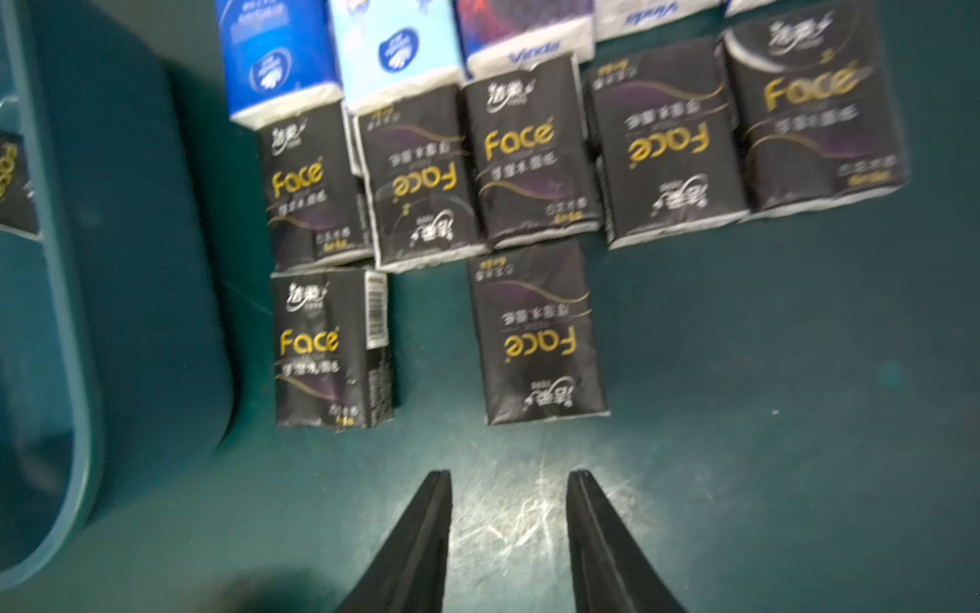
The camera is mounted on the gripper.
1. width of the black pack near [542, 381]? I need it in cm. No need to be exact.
approximately 4 centimetres
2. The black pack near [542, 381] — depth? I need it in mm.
approximately 132 millimetres
